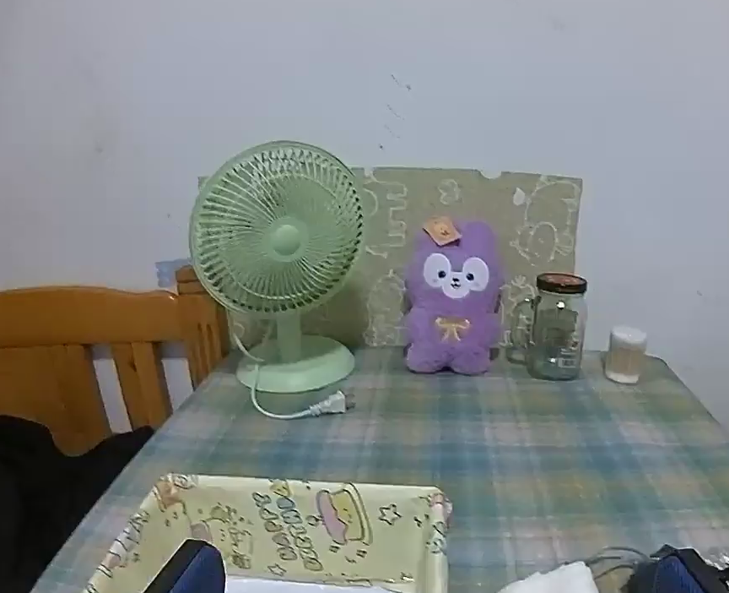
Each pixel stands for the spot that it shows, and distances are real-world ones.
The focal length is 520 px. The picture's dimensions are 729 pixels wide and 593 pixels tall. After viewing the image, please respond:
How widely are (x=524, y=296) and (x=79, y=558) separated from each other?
697 mm

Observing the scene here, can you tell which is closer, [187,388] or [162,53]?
[162,53]

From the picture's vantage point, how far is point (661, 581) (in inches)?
3.40

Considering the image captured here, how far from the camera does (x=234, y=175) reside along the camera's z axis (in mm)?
571

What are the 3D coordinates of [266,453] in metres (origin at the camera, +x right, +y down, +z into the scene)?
(-0.109, 0.165, 0.539)

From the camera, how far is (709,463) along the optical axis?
1.512ft

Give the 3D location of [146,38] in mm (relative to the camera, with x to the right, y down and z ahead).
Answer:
(-376, -449, 750)

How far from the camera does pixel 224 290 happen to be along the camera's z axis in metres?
0.607

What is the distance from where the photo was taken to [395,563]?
1.042 ft

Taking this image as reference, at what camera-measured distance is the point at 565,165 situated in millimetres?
729

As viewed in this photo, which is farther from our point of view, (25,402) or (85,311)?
(25,402)

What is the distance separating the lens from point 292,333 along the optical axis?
732 mm

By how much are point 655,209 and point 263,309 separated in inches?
23.70

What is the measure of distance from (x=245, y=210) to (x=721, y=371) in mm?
820

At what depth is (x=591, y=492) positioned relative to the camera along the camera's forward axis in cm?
43.5

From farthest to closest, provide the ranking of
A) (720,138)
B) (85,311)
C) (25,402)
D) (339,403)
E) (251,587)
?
(25,402) > (85,311) > (720,138) > (339,403) > (251,587)

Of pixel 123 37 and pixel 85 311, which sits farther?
pixel 85 311

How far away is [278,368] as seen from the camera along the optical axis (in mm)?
713

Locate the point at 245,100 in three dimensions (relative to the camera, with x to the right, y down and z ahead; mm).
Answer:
(-191, -311, 765)

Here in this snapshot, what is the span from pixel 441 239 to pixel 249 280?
287 mm

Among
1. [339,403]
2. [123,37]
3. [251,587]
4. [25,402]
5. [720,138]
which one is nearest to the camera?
[251,587]

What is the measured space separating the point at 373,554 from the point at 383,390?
14.28 inches

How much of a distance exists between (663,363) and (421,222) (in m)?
0.454
